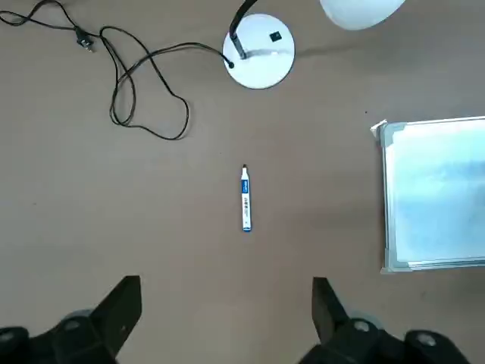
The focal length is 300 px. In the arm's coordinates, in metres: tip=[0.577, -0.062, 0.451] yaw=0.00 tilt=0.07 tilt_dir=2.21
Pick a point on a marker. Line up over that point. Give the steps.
Marker: pixel (245, 177)
Where the gripper would land: (252, 194)
Gap right in the image ≈ -0.014 m
Gap up in the image ≈ 0.035 m
Image right, in the arm's axes = (cos(yaw), sin(yaw)) = (cos(0.00), sin(0.00)) = (1.000, 0.000)
Image up, in the arm's axes = (-sin(yaw), cos(yaw)) = (0.000, 1.000)
Move = gap right · image right + gap up · image up = -0.014 · (1.000, 0.000) + 0.035 · (0.000, 1.000) = (-0.014, 0.035) m
New position = tip + move = (0.577, -0.062) + (-0.014, 0.035) = (0.563, -0.027) m
Distance to move = √((-0.014)² + 0.035²) = 0.038 m
Lined up before moving (within 0.02 m)? 0.038 ≥ 0.02, so no
